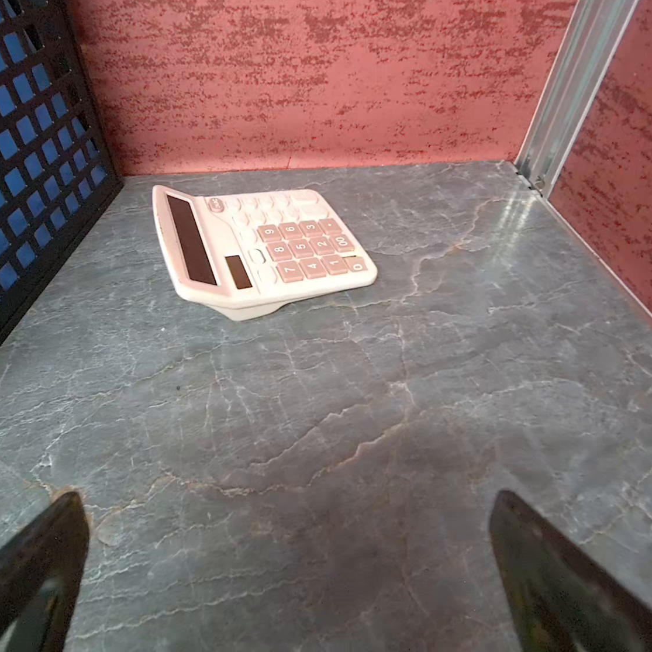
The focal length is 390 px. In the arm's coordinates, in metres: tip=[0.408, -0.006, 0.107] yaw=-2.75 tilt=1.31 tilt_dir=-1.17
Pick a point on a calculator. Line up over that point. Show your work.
Calculator: pixel (260, 251)
Spot straight below the gripper: (300, 621)
Gap right in the image: about -0.026 m
Gap up in the image: about 0.194 m
Image right, in the arm's axes = (cos(yaw), sin(yaw)) = (cos(-2.75), sin(-2.75)) = (-0.924, -0.382)
Image up, in the arm's axes = (-sin(yaw), cos(yaw)) = (0.382, -0.924)
Move = gap right * image right + gap up * image up = -0.026 * (-0.924, -0.382) + 0.194 * (0.382, -0.924) = (0.098, -0.169) m
Goal = tip + move = (0.408, -0.006) + (0.098, -0.169) = (0.506, -0.175) m
Distance to move = sqrt(0.098^2 + (-0.169)^2) = 0.195 m
Lined up already (within 0.02 m)? 0.195 >= 0.02, so no
